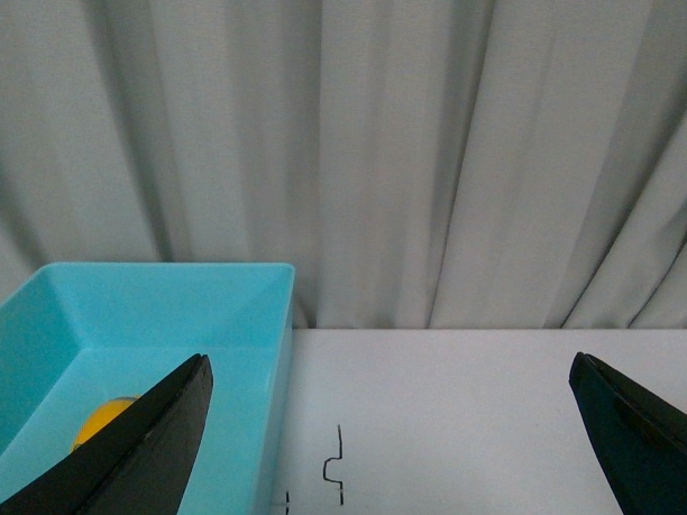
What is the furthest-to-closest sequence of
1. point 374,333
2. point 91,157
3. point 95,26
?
point 374,333 → point 91,157 → point 95,26

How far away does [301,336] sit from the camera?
1.633ft

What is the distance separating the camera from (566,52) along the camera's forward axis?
333mm

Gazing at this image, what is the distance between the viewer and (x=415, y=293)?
0.477 metres

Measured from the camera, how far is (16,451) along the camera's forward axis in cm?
37.0

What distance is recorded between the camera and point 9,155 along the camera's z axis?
0.400m

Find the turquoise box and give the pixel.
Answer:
(256,325)

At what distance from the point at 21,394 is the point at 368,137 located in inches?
14.77

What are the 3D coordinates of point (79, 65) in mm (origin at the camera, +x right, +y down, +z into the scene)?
(-201, -146, 340)

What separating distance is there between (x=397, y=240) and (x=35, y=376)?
35.9 centimetres

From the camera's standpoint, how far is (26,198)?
1.391ft

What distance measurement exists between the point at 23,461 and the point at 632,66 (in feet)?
1.896

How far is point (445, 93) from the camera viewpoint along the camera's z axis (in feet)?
1.183

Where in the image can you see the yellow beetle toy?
(101, 421)

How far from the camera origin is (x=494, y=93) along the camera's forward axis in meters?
0.348

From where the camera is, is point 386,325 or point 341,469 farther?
point 386,325

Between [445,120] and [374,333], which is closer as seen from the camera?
[445,120]

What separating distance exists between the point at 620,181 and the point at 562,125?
0.099m

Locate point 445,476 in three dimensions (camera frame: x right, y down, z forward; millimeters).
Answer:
(82, 176, 357)
